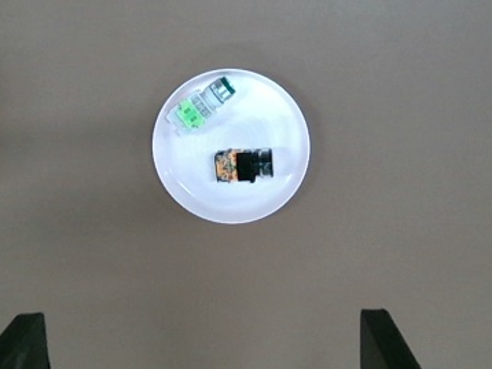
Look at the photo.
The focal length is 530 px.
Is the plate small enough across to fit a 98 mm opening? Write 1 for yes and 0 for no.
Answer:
0
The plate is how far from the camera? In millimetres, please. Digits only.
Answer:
629
